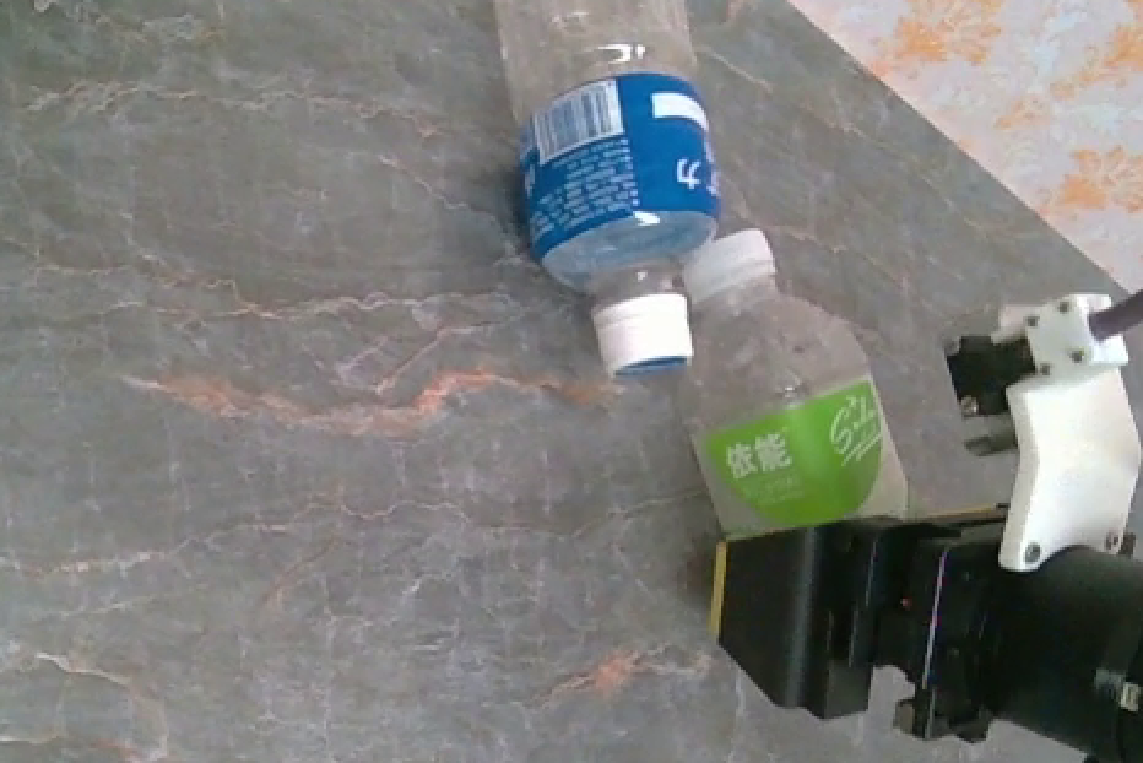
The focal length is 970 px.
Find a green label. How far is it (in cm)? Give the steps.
Position in the image: (803, 464)
Opposite edges: (734, 490), (881, 441)
Size in the image = √((881 − 734)² + (490 − 441)²) = 155 px
Actual size ≈ 5.2 cm
Distance from the camera = focal length × actual size / size in the image = 970 × 5.2 / 155 = 32.5 cm
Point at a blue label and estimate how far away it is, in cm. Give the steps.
Position in the image: (624, 145)
Opposite edges: (524, 181), (707, 137)
Size in the image = √((707 − 524)² + (181 − 137)²) = 188 px
Actual size ≈ 6.0 cm
Distance from the camera = focal length × actual size / size in the image = 970 × 6.0 / 188 = 31.0 cm
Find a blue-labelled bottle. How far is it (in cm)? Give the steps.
Position in the image: (589, 3)
Opposite edges: (520, 156), (707, 129)
Size in the image = √((707 − 520)² + (156 − 129)²) = 189 px
Actual size ≈ 6.1 cm
Distance from the camera = focal length × actual size / size in the image = 970 × 6.1 / 189 = 31.3 cm
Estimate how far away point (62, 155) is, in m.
0.270
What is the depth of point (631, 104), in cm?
30.1
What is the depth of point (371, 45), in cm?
33.1
